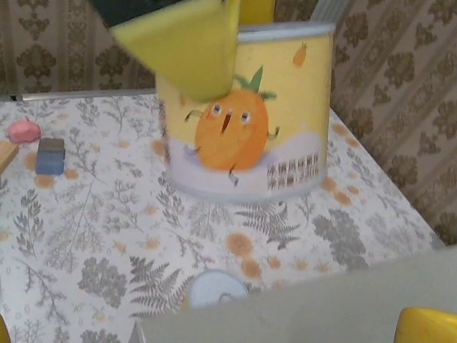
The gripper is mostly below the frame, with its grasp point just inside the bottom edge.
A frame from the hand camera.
**Question:** Is the fruit-printed can at (249, 145) sitting left or right of the fingertips?
**Answer:** The answer is right.

**Question:** To point my fingers straight at the fruit-printed can at (249, 145), up or down in my image?
**Answer:** Head up to aim at the fruit-printed can at (249, 145).

